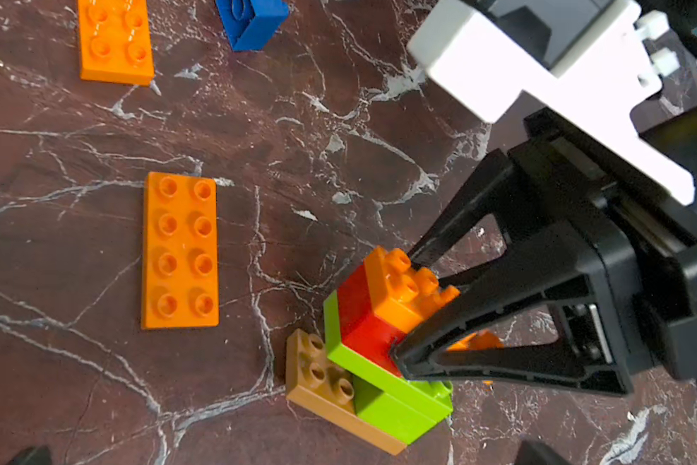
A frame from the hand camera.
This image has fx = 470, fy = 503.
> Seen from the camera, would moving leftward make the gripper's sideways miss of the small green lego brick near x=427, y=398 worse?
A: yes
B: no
A: yes
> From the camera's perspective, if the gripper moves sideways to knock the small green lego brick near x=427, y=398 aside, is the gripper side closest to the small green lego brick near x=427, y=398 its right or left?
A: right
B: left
A: right
